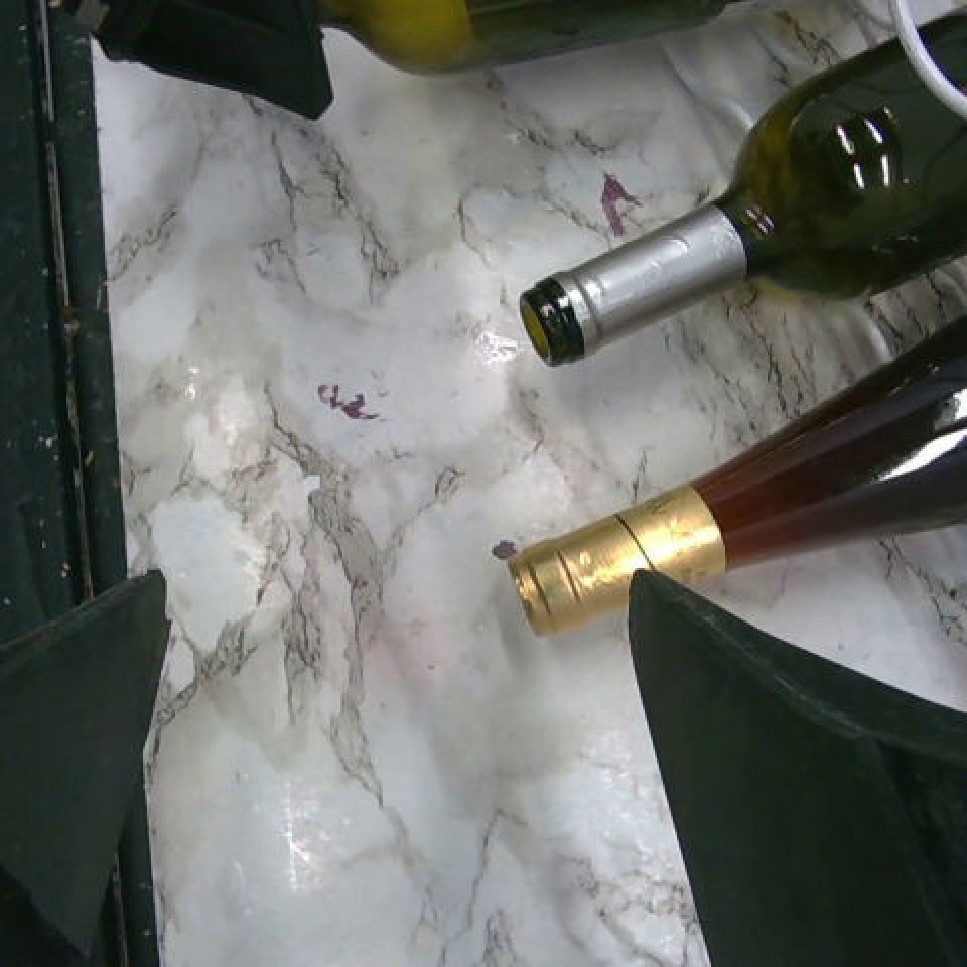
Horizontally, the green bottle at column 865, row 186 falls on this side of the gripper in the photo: right
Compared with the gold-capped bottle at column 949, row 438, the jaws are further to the left in the image.
